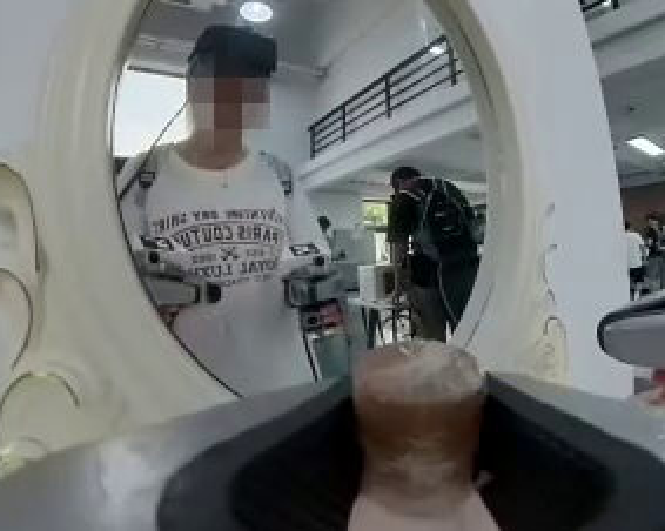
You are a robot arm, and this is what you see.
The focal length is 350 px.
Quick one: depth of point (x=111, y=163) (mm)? 233
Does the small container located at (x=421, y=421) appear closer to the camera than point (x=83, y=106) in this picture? yep
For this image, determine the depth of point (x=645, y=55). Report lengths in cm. 167
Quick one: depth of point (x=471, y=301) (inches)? 17
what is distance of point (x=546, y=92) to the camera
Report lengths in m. 0.50
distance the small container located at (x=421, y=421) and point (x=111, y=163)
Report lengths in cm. 25
